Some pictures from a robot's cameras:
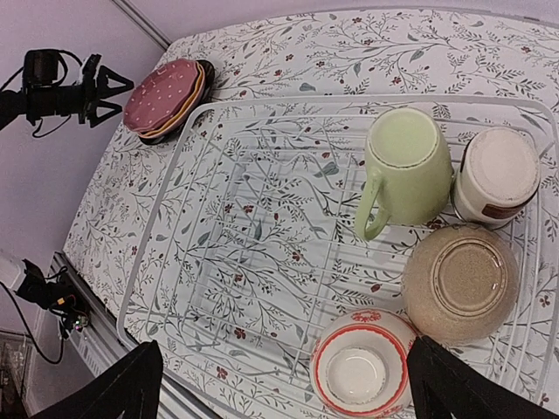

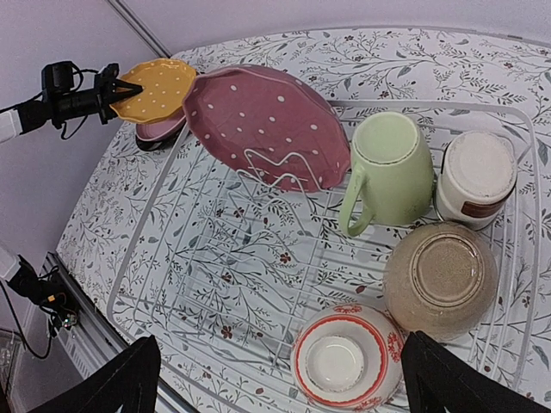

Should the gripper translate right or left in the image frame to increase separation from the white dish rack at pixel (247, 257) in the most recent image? right
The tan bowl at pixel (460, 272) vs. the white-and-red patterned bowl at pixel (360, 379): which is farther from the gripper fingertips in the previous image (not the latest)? tan bowl
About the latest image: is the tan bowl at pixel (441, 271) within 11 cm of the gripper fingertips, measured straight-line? no
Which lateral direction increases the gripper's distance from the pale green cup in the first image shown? left
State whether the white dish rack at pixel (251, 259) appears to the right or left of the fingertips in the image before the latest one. left
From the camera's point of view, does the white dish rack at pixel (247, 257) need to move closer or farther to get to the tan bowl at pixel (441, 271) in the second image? closer
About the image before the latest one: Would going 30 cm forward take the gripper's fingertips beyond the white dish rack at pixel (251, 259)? yes
